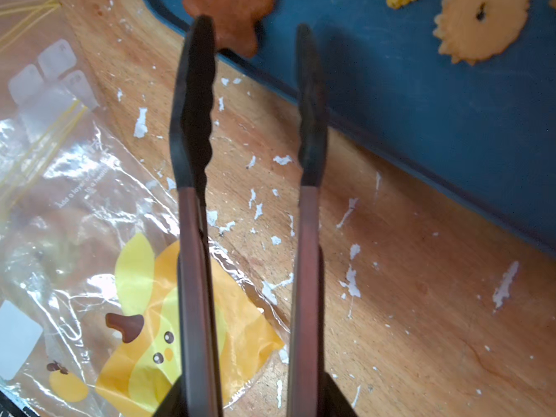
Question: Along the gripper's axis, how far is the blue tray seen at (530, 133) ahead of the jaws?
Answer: 10.3 cm.

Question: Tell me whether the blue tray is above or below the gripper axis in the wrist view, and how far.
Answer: Up 6.3 cm.

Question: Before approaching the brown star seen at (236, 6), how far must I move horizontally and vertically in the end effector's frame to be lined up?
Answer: Left 1.2 cm, up 12.4 cm.

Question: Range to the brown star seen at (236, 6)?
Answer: 16.6 cm.

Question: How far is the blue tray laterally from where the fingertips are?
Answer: Right 15.6 cm.

